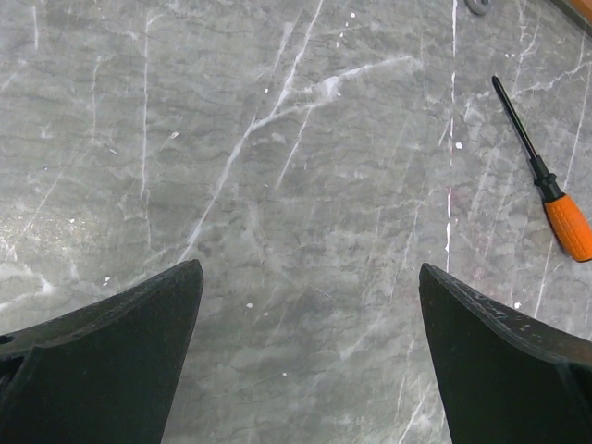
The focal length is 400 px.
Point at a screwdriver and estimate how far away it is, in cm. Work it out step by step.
Location: (570, 226)
Opposite edges: (495, 76), (587, 260)
Span in pixels = √((587 − 495)² + (260 − 76)²) = 206 px
Actual span ≈ 18.4 cm
Depth = focal length × actual span / span in pixels = 400 × 18.4 / 206 = 35.7 cm
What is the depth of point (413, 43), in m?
0.31
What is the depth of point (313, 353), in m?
0.23
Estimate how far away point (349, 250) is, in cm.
25.6
